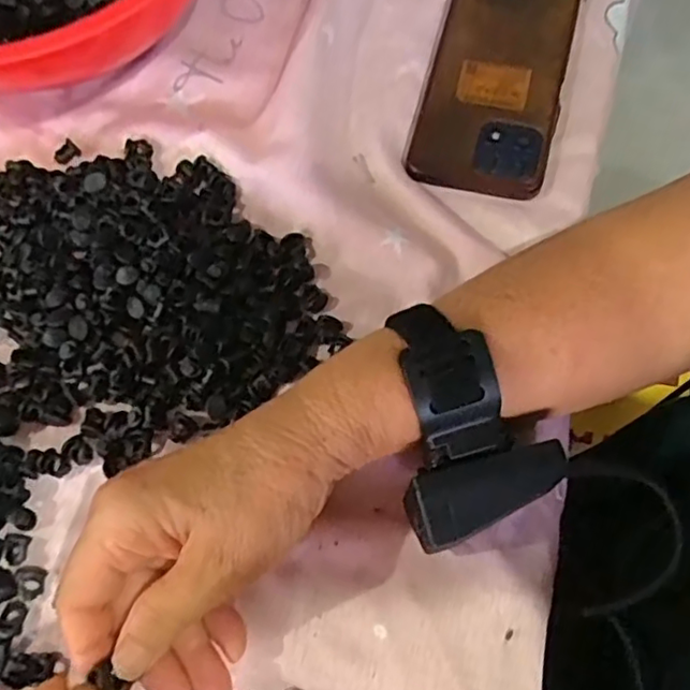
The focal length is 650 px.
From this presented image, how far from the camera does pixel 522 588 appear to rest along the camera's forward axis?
0.928 feet

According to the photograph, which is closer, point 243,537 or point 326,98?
point 243,537

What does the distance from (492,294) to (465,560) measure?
0.119 metres

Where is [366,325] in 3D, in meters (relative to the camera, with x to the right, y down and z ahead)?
(0.014, -0.008, 0.342)

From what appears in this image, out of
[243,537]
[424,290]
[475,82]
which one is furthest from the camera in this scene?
[475,82]

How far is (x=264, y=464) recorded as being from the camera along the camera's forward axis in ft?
0.806

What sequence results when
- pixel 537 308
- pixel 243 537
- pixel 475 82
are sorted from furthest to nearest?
pixel 475 82 → pixel 537 308 → pixel 243 537

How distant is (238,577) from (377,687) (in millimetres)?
88

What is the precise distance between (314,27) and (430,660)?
1.140 ft

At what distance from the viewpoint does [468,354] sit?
0.260 meters

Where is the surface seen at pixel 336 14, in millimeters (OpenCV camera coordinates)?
(-2, -192, 406)

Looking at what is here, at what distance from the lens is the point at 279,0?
1.409 feet

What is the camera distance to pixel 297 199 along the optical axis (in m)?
0.360

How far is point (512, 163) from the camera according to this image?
0.360 metres

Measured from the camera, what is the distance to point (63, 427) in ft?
1.087

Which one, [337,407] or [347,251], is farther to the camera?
[347,251]

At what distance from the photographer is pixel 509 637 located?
0.904ft

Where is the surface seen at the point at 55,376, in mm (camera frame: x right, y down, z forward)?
(-143, 18, 340)

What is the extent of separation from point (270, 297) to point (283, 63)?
5.98 inches

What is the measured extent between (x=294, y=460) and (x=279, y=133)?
0.646 feet

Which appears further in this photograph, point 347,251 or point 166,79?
point 166,79

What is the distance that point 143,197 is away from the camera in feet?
1.195

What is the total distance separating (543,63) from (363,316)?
184 millimetres
